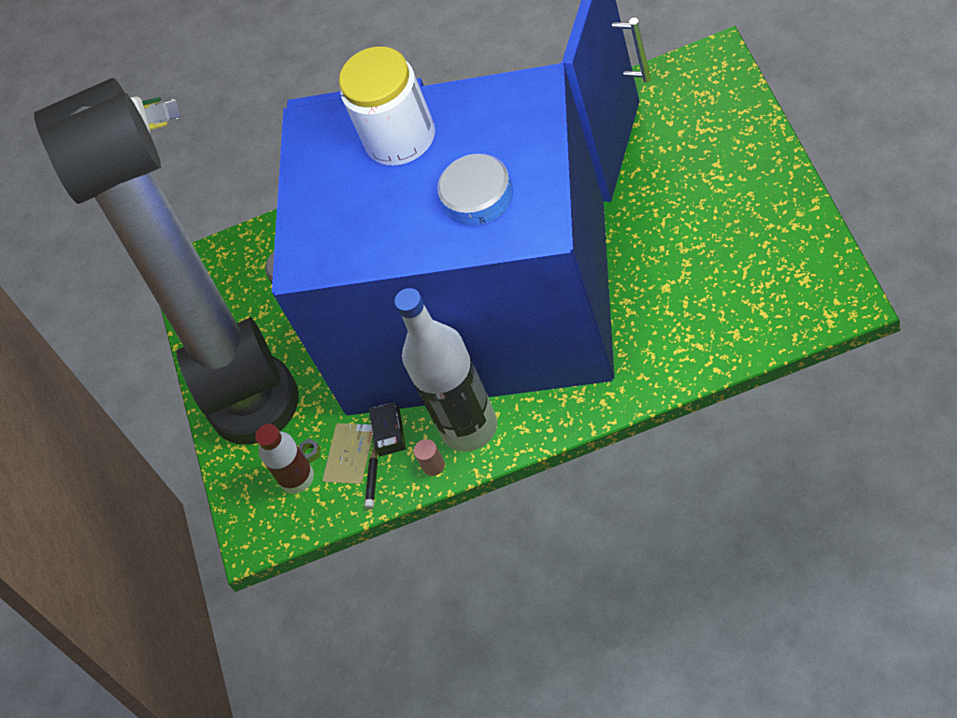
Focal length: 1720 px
Tell me the width of the can at (475, 189) in the real world.
Answer:
~0.08 meters
To grasp the jar at (386, 106), what opening width is needed?
Answer:
~0.09 meters
What is the length of the jar at (386, 106) at its widest or tallest, whichever is longer?
Answer:
~0.14 meters
What's the camera depth reading for the cylinder at (429, 457)?
Answer:
~2.15 meters
